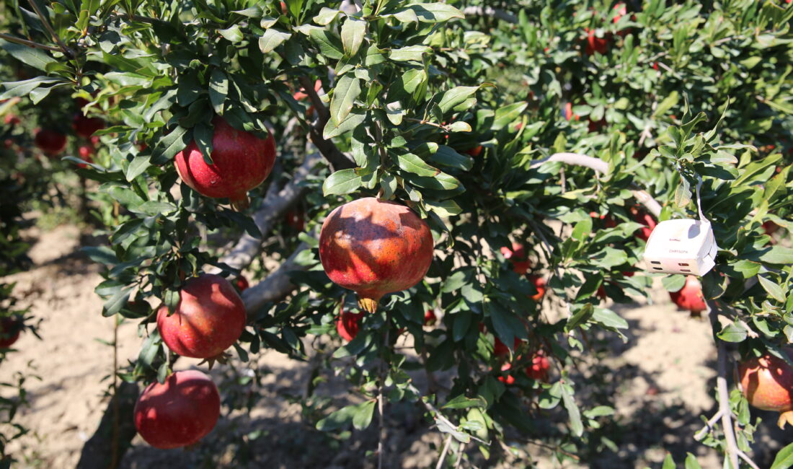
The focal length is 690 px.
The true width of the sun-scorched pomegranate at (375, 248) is 95 millimeters.
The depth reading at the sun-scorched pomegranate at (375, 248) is 571 millimeters.
